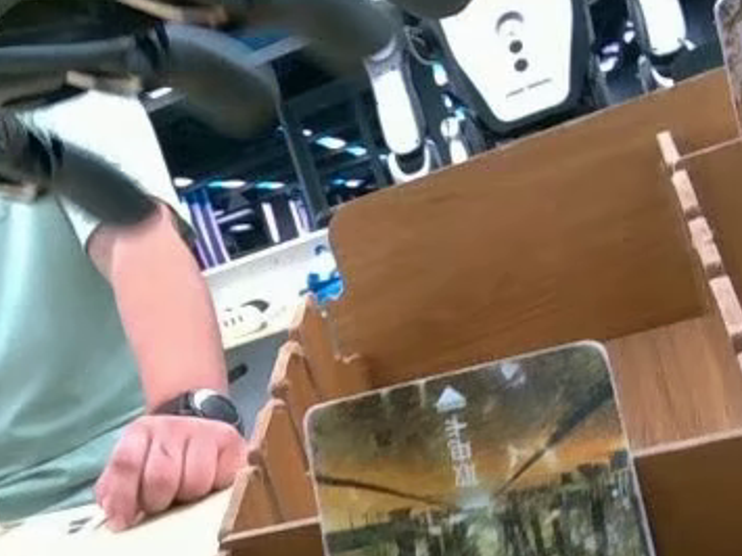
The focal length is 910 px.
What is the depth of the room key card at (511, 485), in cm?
15.3
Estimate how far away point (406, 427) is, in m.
0.159
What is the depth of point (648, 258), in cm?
24.5
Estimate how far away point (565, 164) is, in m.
0.247
